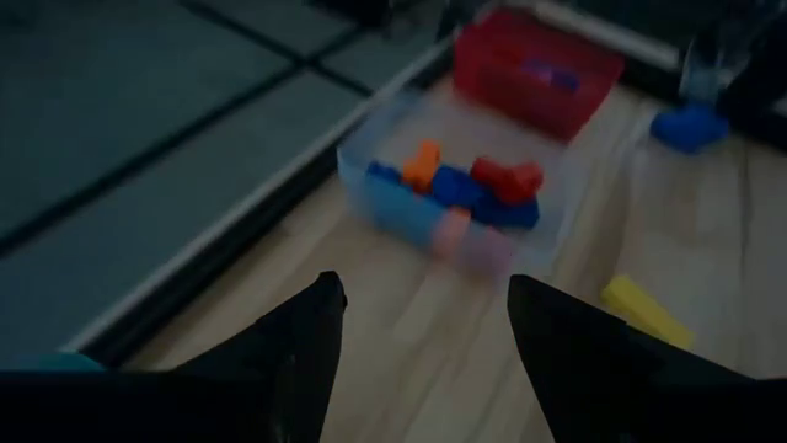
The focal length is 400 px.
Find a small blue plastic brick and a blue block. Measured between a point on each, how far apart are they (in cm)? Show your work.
Small blue plastic brick: at (686, 128), depth ≈ 48.8 cm
Blue block: at (458, 191), depth ≈ 33.9 cm
Offset in the image plane ≈ 32.1 cm
Depth offset = 48.8 − 33.9 = 14.9 cm
Distance = √(offset in the image plane² + depth offset²) = √(32.1² + 14.9²) = 35.4 cm
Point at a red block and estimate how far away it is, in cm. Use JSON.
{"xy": [514, 182], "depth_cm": 34.7}
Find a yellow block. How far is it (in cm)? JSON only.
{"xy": [624, 297], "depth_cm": 33.6}
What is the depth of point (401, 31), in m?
2.358
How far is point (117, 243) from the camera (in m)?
1.242
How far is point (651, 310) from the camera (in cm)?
33.0
